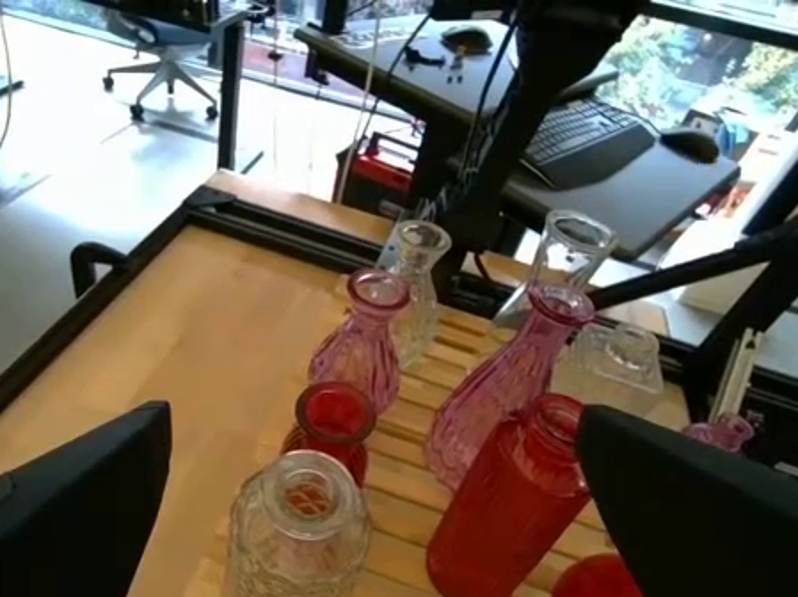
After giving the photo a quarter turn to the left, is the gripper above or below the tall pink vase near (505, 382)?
below
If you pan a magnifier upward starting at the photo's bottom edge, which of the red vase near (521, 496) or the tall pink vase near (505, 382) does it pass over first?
the red vase
